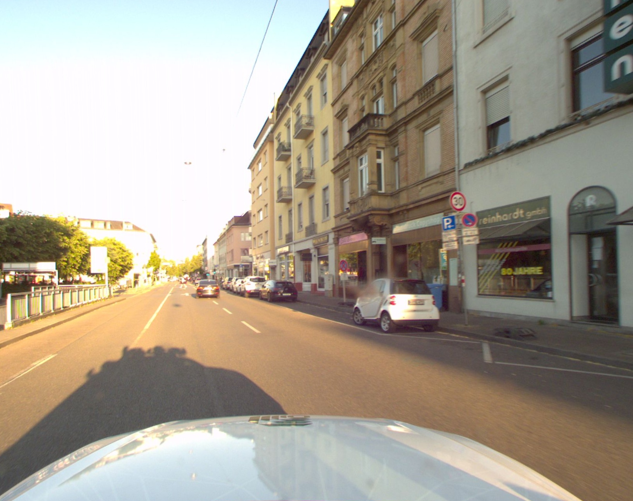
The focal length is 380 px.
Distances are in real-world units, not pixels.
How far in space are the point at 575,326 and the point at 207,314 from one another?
40.4 ft

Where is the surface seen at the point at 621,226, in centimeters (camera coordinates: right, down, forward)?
(697, -52, 969)

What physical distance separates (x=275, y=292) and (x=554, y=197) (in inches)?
600

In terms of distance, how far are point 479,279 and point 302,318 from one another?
6.32m

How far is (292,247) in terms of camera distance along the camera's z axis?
113ft

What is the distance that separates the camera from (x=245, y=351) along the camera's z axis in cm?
772

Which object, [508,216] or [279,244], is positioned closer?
[508,216]

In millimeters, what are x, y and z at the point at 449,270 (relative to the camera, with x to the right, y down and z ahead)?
(4928, 786, 14987)

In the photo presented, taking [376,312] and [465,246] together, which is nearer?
[376,312]

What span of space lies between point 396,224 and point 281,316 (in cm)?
726

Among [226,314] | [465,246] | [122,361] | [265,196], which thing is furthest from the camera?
[265,196]

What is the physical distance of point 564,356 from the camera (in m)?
7.95

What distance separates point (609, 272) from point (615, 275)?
0.33 metres

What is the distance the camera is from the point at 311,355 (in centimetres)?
747

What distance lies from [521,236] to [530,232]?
1624 mm

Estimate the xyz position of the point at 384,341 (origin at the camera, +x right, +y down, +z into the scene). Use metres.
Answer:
(1.58, 2.16, 9.24)

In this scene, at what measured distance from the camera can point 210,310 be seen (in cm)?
1741

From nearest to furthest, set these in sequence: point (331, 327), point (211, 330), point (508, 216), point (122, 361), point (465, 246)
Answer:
point (122, 361)
point (211, 330)
point (331, 327)
point (508, 216)
point (465, 246)

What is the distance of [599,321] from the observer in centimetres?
1034

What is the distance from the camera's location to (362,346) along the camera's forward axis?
843cm

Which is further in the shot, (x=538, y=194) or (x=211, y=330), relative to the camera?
(x=538, y=194)

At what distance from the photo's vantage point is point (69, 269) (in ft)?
118

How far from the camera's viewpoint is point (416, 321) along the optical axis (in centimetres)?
1078
